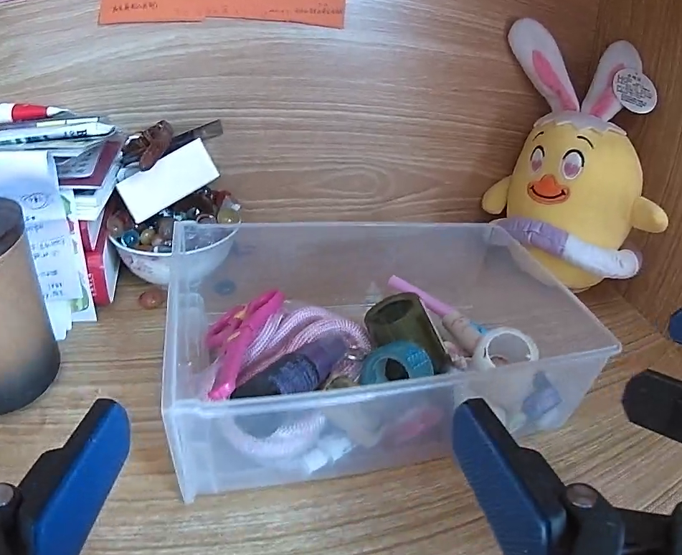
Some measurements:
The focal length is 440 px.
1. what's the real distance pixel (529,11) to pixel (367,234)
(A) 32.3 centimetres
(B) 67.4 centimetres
(A) 32.3 centimetres
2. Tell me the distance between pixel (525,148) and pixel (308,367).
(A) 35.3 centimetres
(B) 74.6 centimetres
(A) 35.3 centimetres
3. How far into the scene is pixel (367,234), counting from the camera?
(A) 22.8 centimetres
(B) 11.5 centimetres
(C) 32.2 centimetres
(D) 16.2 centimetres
(C) 32.2 centimetres
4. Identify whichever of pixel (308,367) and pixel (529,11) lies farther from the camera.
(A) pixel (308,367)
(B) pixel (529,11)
(B) pixel (529,11)
